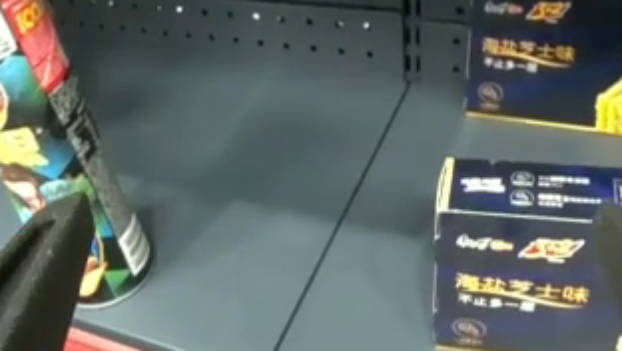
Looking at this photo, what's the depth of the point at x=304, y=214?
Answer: 43.5 cm
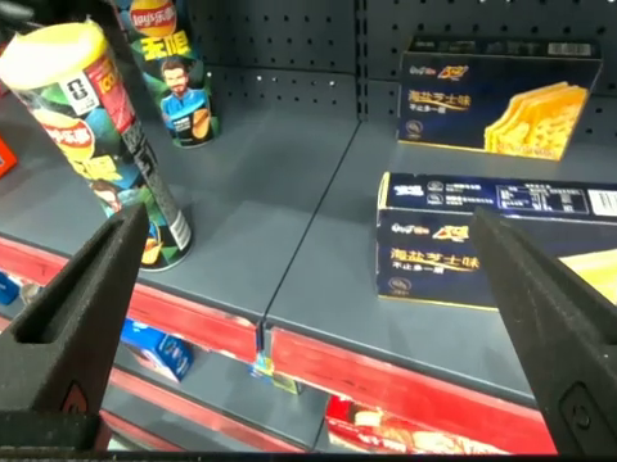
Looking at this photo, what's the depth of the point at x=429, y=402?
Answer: 31.0 cm
